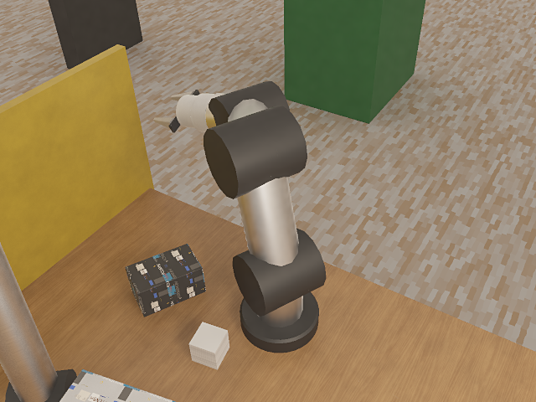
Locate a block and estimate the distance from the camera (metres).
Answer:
(209, 345), 0.868 metres

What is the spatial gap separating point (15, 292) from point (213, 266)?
1.705ft

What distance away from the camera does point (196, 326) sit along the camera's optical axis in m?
0.954

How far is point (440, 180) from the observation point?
240.2 centimetres

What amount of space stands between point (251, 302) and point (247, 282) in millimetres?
40

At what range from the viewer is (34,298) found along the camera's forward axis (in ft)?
3.315

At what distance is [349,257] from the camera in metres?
2.061

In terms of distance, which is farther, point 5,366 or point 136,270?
point 136,270

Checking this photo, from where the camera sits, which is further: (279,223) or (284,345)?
(284,345)

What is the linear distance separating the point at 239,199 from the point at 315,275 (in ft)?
0.568

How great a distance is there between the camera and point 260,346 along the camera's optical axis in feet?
2.970

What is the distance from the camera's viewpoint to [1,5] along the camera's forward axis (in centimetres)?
416.2

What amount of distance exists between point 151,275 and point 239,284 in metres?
0.172

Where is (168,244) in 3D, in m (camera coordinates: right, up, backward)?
(-0.202, -0.088, -1.111)

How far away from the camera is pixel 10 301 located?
1.836 ft

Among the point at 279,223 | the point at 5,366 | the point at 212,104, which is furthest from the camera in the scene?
the point at 212,104

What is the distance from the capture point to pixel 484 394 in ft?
2.761

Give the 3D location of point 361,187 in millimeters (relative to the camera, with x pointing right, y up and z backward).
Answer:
(407, 60, -2380)
